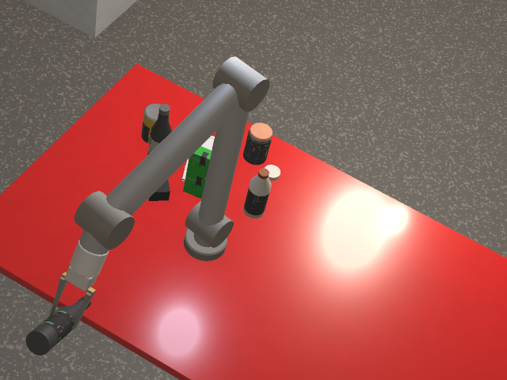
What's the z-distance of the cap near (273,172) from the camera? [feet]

The camera is 9.9 ft from the cap near (273,172).

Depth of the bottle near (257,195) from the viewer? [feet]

I'd estimate 9.3 ft.

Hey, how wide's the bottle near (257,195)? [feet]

That'd be about 0.2 ft.

